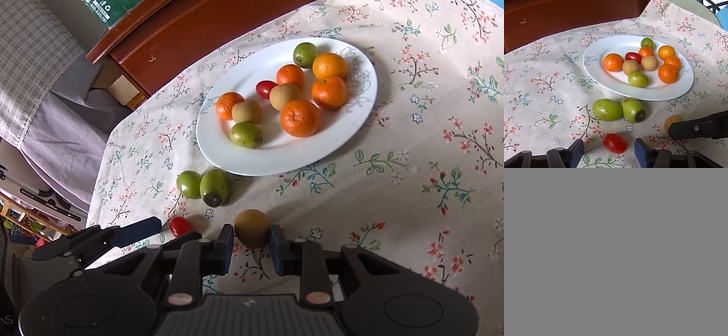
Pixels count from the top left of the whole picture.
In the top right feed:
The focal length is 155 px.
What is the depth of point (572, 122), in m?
0.190
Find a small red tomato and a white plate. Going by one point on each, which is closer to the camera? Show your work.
Small red tomato: at (614, 143), depth ≈ 15.6 cm
White plate: at (593, 61), depth ≈ 25.8 cm
Comparison: 15.6 < 25.8
Closer to the camera: small red tomato
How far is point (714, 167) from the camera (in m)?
0.068
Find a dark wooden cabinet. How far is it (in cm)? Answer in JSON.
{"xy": [568, 4], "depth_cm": 29.6}
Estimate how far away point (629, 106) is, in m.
0.183
